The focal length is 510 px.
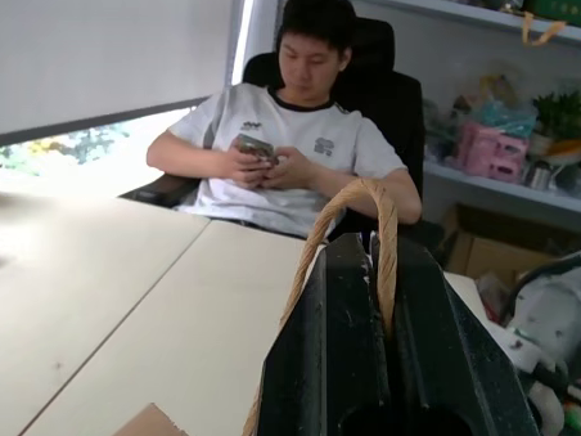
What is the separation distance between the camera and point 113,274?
0.58 meters

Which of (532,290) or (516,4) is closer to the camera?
(532,290)

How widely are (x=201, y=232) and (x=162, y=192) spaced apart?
447 millimetres

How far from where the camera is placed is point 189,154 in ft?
3.95

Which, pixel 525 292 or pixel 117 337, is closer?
pixel 525 292

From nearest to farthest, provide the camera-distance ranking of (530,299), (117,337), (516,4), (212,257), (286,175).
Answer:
(530,299) < (117,337) < (212,257) < (286,175) < (516,4)

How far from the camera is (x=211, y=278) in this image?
24.09 inches

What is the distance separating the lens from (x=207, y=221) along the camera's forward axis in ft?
2.50

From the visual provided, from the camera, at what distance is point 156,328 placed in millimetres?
503

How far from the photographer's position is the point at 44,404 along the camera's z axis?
391 mm

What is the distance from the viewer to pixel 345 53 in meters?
1.17

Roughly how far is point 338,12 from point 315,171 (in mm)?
362

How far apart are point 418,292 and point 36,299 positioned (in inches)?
20.69

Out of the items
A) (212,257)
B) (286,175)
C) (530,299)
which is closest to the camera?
(530,299)

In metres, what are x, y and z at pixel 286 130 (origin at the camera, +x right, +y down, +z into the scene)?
(-0.010, -0.215, 1.251)

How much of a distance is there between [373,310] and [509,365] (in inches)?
0.75

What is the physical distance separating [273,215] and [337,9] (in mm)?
482

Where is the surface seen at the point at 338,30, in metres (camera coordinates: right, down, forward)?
(0.108, -0.422, 1.131)

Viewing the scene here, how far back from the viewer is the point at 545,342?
338mm

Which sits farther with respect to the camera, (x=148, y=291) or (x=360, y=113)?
(x=360, y=113)

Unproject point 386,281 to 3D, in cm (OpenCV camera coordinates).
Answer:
(1.4, 0.9, 7.2)

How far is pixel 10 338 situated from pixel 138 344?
0.11 m

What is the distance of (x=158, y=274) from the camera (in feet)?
1.97
